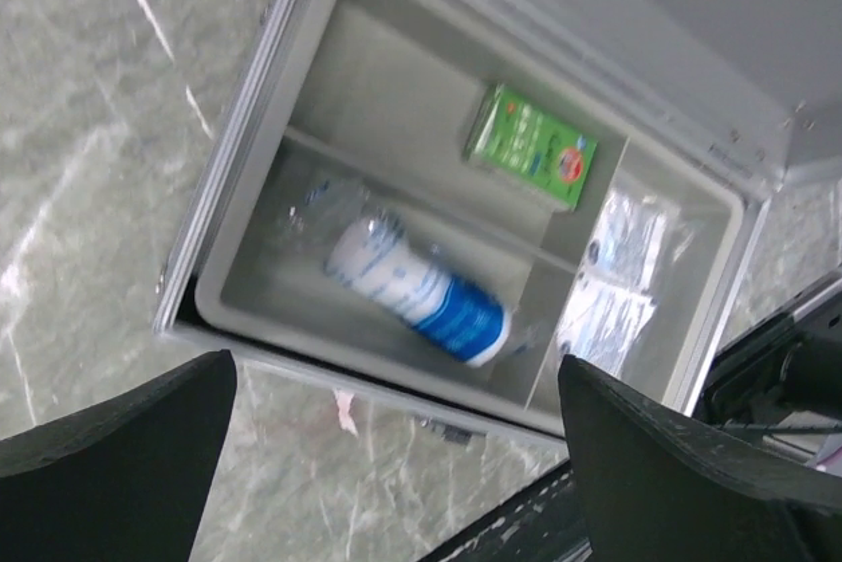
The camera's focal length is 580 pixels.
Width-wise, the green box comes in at 3.7 cm.
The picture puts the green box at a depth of 25.6 cm.
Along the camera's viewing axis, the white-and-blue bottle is 23.0 cm out.
